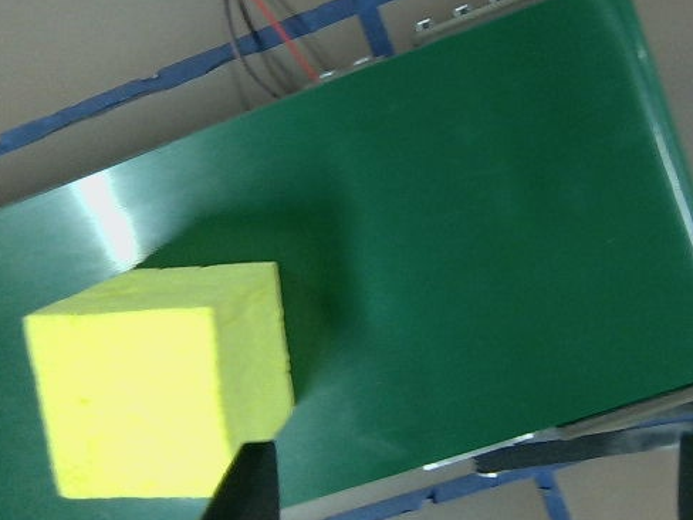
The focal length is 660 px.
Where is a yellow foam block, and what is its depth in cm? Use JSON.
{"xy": [161, 365], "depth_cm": 20.0}
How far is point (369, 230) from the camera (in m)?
0.246
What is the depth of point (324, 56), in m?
0.310
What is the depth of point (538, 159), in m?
0.238
